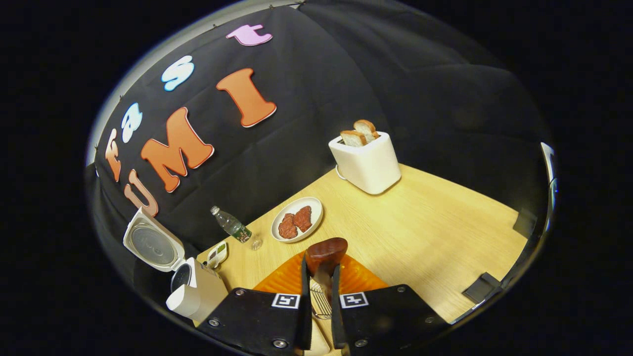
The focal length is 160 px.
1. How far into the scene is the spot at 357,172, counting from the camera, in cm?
39.9 cm, roughly.
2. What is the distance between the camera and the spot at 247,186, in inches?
Its depth is about 25.0 in.
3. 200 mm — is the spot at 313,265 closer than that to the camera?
yep
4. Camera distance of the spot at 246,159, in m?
The spot at 246,159 sits about 0.593 m away.
